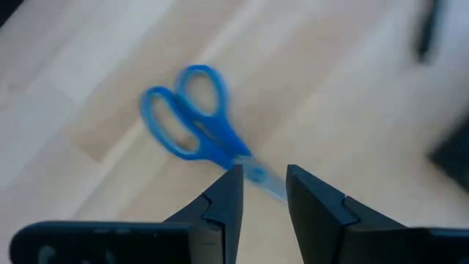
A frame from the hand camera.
Prompt: The blue-handled scissors seen at <198, 128>: left or right of the hand? Reply in plain English.
Response: Left, no doubt.

Prompt: Along the approach direction, how far is the blue-handled scissors seen at <198, 128> past the fingertips? In cm, please. Reply in plain English.
Response: Around 8.9 cm forward.

